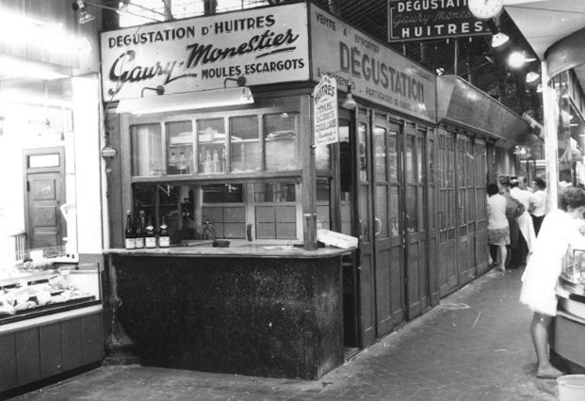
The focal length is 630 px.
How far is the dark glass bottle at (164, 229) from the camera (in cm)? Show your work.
Endpoints: (164, 216), (164, 247)
Physical size ≈ 34.3 cm
Size in pixels = 247 - 216 = 31 px
Distance = focal length × physical size / size in pixels = 630 × 34.3 / 31 = 697.1 cm
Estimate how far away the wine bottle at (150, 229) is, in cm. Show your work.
Endpoints: (149, 215), (150, 247)
Physical size ≈ 36.0 cm
Size in pixels = √((150 - 149)² + (247 - 215)²) = 32 px
Distance = focal length × physical size / size in pixels = 630 × 36.0 / 32 = 708.8 cm
